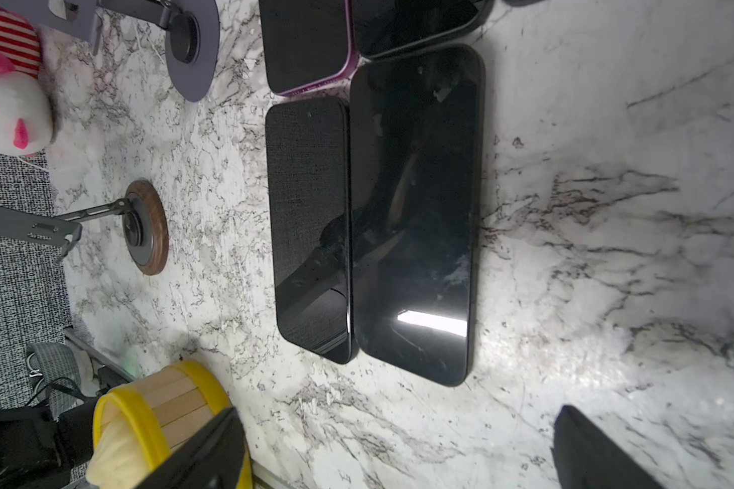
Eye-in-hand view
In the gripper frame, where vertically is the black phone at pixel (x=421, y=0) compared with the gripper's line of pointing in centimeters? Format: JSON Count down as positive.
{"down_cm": -10.8}

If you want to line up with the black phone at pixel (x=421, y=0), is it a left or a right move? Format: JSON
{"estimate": "right"}

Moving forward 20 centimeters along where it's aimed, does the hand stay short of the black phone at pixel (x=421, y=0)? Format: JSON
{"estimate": false}

